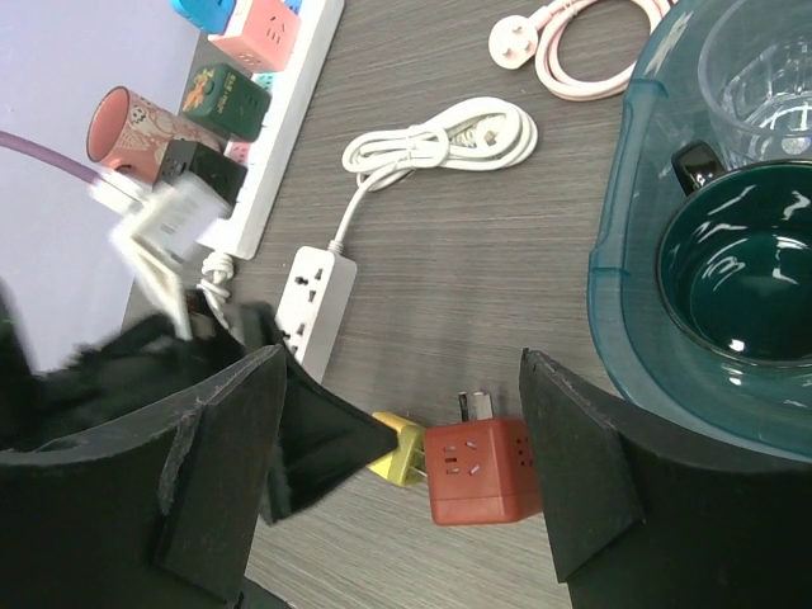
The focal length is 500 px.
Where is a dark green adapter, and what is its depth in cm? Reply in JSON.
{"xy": [229, 99], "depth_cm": 48.2}
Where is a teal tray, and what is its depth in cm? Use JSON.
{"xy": [608, 286], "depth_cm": 23.7}
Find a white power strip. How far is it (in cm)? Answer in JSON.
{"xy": [297, 76], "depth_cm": 50.7}
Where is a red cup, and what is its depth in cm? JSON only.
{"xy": [133, 127], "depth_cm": 50.7}
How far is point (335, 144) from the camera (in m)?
0.494
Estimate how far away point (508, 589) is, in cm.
31.4
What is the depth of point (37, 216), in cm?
62.1
